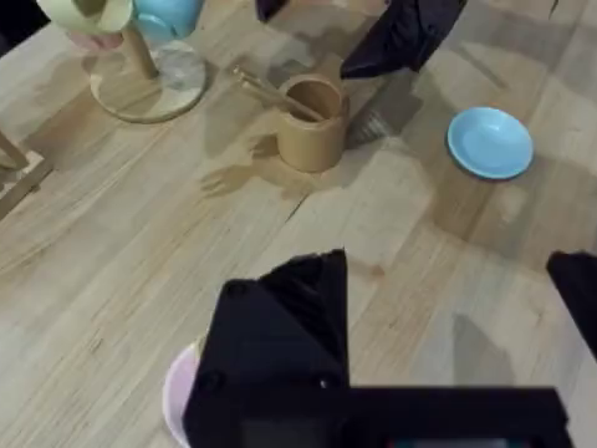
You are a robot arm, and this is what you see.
I'd like to know the width of the light blue plate located at column 489, row 138. (in cm) Leave out the unit.
=> 7.9
From this vantage point, how far off is the tan container, in cm? Leave out the unit.
=> 35.1
What is the Euclidean distance between the pink plate located at column 182, row 372 and the cup located at column 171, row 26, in cm? Leave out the unit.
=> 24.7
